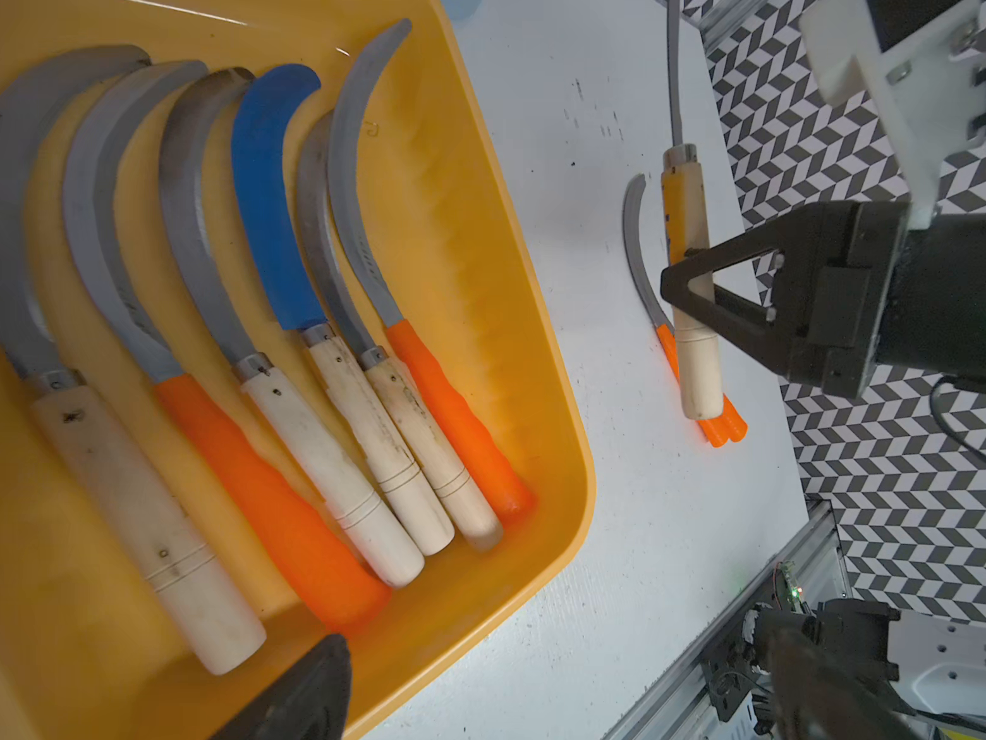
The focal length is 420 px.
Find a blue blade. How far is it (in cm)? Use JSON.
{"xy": [273, 98], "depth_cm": 23.6}
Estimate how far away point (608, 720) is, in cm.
34.8
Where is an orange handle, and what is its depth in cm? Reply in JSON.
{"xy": [320, 568], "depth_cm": 21.4}
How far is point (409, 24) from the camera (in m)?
0.243
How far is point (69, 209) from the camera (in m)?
0.187
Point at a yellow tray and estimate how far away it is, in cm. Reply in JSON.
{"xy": [79, 675], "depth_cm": 16.4}
